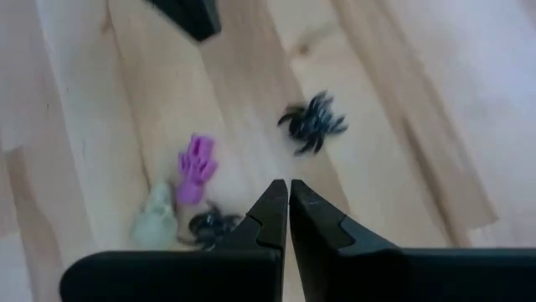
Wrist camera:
What's the minimum gripper opening that fits around the skeleton seen at (197, 169)? Give it in millimetres. Just the number.
17
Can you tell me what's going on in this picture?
A few small toys lie on a wooden surface, seen from above in a slightly blurry view. Two look like black spiders, and near one of them are a purple figure and a pale whitish one. Dark gripper fingers reach in from the bottom edge.
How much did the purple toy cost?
The photo can't tell me that.
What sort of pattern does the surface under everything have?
It has wood planks in lighter and darker tan shades, with a few brown knots and streaks.
